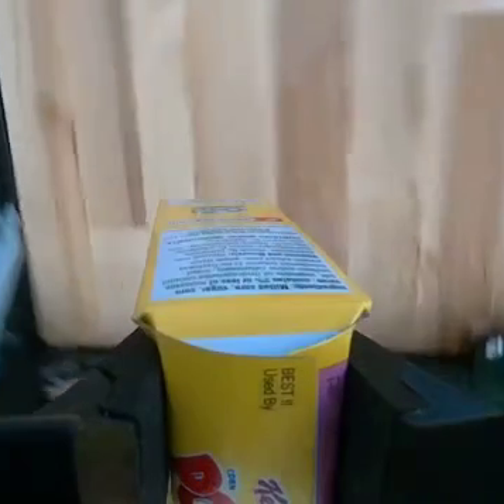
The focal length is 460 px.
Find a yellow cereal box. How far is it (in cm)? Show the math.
Pixel: (249, 321)
Edge pixels: (158, 352), (348, 355)
Apparent size = √((348 - 158)² + (355 - 352)²) = 190 px
Physical size ≈ 3.2 cm
Depth = focal length × physical size / apparent size = 460 × 3.2 / 190 = 7.7 cm
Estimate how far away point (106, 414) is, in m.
0.060
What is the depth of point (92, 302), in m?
0.336
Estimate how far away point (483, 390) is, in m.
0.277
